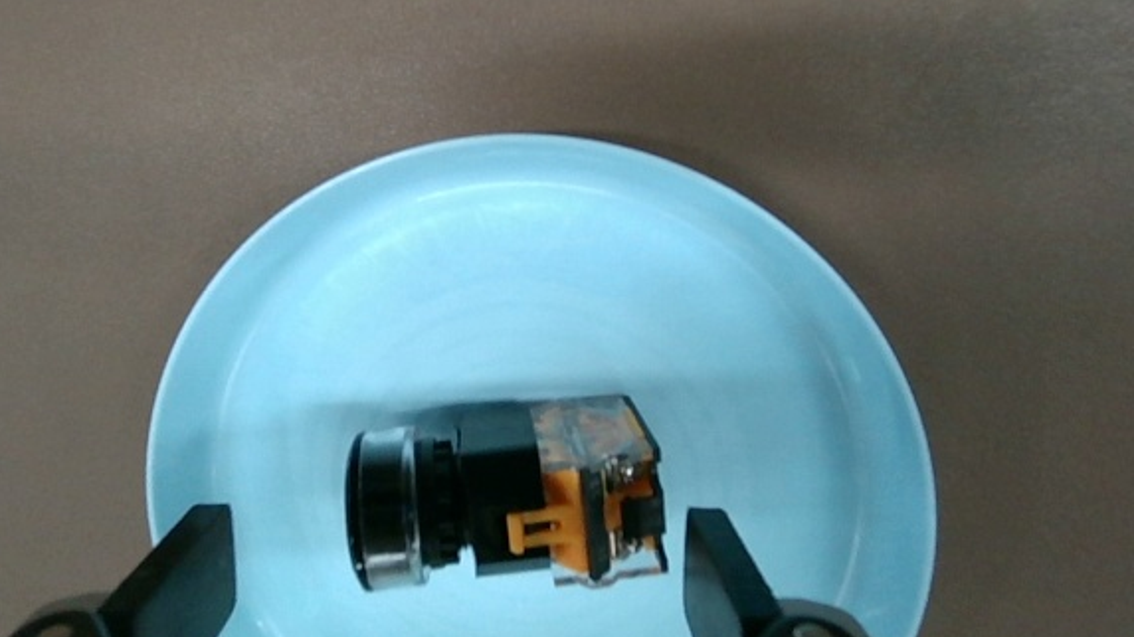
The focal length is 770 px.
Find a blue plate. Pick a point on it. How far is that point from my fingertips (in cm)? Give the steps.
Where the fingertips would meet: at (458, 549), depth ≈ 16.4 cm
Blue plate: at (489, 266), depth ≈ 17.9 cm
Ahead = object depth − fingertip depth = 17.9 − 16.4 = 1.5 cm
Right of the fingertips ≈ 0.6 cm
Down from the fingertips ≈ -6.1 cm
Straight-line distance = √(ahead² + right² + down²) = √(1.5² + 0.6² + (-6.1)²) = 6.3 cm
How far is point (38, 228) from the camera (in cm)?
20.0
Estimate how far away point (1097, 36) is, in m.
0.16
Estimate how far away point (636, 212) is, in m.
0.17
